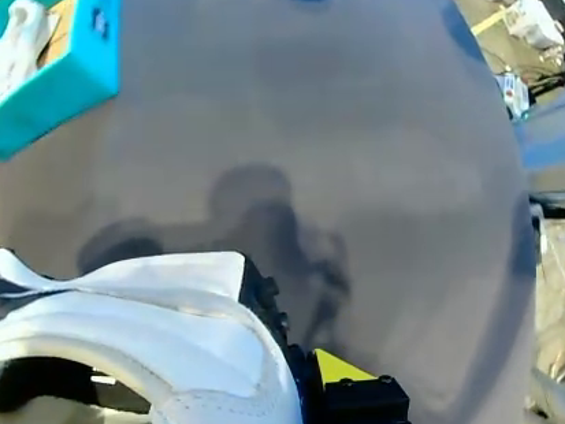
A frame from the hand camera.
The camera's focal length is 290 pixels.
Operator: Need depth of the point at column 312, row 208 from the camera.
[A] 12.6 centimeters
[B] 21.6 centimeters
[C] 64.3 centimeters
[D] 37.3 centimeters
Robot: D
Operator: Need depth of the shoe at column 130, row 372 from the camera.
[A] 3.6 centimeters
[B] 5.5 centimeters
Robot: B
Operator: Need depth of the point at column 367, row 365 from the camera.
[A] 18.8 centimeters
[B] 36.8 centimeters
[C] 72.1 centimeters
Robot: B
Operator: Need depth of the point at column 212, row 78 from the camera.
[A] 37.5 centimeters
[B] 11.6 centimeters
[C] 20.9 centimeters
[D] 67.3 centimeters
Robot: A
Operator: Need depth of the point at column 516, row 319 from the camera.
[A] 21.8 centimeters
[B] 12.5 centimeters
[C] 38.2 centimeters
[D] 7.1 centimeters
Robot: C
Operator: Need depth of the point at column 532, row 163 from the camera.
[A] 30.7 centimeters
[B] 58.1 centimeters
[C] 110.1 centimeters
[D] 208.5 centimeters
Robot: B
